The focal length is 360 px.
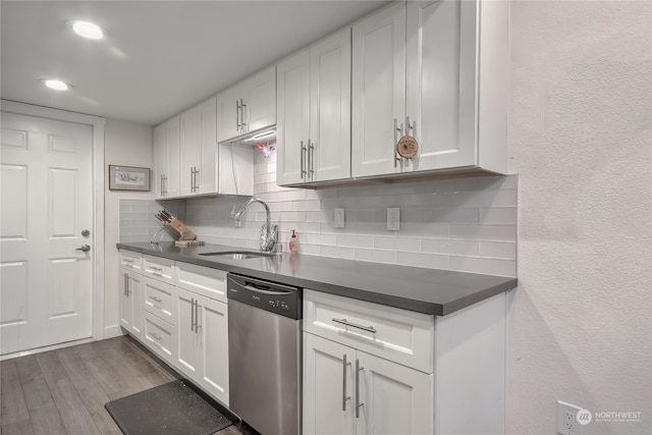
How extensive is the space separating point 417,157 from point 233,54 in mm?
1343

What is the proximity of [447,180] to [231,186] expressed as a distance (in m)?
1.73

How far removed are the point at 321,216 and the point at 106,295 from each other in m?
2.50

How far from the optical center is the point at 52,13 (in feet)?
5.57

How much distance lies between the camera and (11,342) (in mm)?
3010

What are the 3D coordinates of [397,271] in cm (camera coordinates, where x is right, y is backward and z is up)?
(34, -167, -25)

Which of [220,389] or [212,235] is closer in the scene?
[220,389]

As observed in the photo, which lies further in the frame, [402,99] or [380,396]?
[402,99]

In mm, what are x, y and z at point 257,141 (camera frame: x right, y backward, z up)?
(-517, -2678, 574)

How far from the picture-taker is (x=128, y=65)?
2254mm

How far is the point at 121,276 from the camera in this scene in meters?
3.44

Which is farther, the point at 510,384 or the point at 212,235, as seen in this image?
the point at 212,235

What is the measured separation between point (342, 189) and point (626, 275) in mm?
1383

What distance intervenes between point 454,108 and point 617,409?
1.24 metres

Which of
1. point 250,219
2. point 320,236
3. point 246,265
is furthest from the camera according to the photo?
point 250,219

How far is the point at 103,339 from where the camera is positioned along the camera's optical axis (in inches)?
134

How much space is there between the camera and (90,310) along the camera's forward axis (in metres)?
3.39

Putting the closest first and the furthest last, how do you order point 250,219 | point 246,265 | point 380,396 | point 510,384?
point 380,396 < point 510,384 < point 246,265 < point 250,219

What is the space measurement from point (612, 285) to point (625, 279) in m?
0.04

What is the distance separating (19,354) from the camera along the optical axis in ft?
9.91

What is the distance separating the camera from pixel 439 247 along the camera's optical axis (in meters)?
1.73

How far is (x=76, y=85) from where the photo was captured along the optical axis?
2.59 metres

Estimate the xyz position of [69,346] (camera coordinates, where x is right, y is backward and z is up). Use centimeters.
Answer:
(-233, -324, -118)
